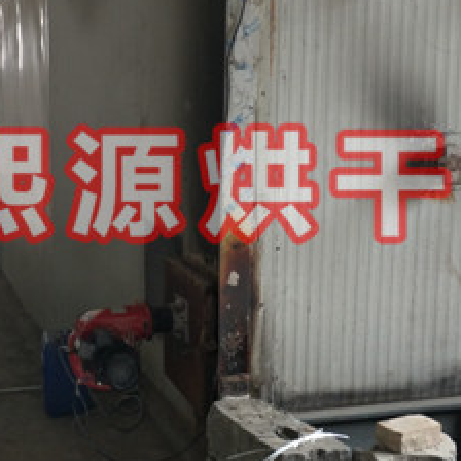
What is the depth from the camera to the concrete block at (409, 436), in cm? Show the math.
Edge pixels: (375, 441), (442, 426)
True size across the view ≈ 20.2 cm
Apparent size = √((442 - 375)² + (441 - 426)²) = 69 px
Focal length ≈ 820 px
Distance from the camera = focal length × true size / apparent size = 820 × 20.2 / 69 = 240.1 cm
